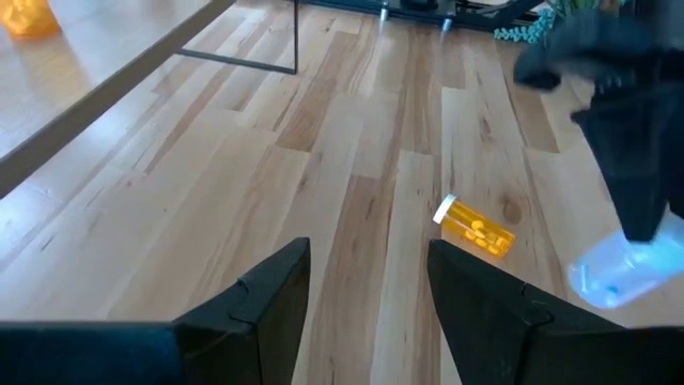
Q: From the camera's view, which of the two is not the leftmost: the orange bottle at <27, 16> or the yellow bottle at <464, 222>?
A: The yellow bottle.
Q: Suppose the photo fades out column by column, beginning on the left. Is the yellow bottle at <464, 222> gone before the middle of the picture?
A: No.
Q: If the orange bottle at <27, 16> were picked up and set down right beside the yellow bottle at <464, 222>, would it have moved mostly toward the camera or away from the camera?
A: Away from the camera.
